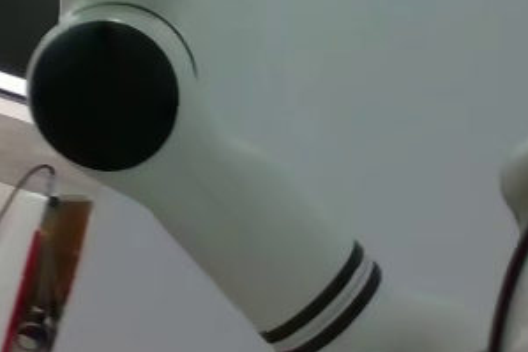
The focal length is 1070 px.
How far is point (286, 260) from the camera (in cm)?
40.7
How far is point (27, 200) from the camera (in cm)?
154.3
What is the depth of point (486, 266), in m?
0.664
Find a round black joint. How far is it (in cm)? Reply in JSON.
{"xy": [103, 92], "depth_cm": 36.9}
